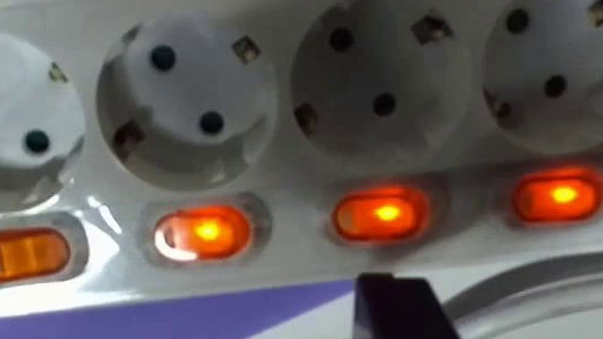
Q1. Do you have the dull switch in sight?
A1. Yep.

Q2. Depth estimate for the point at column 35, row 67, please.
A2. 19 centimetres.

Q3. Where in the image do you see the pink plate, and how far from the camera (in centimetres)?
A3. No pink plate in this image.

